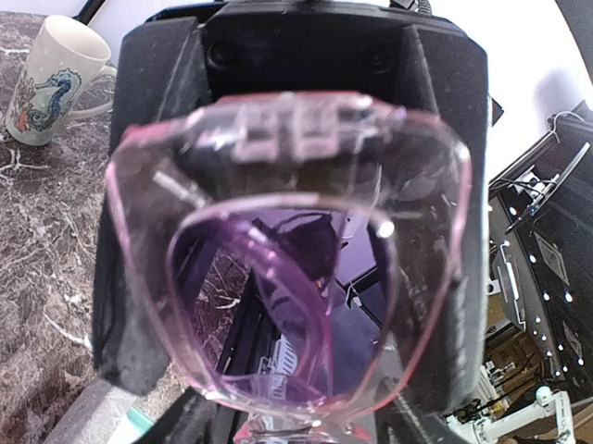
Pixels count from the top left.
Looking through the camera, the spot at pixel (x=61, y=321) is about 0.224 m away.
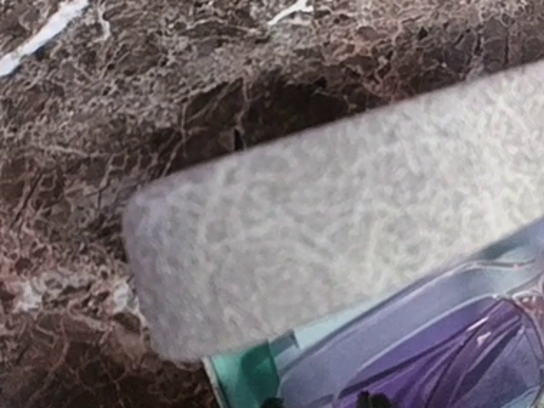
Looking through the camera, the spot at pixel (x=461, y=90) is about 0.048 m away.
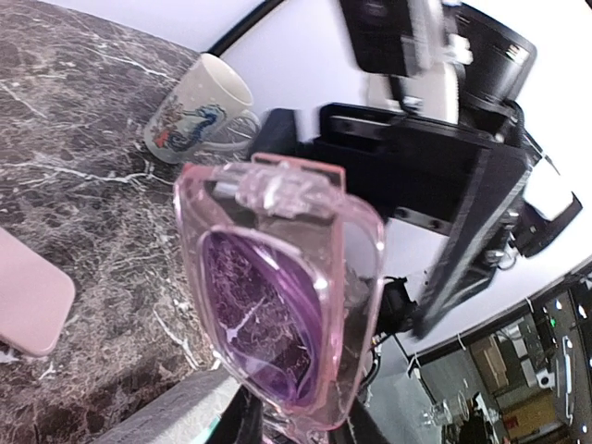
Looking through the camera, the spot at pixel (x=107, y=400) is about 0.195 m away.
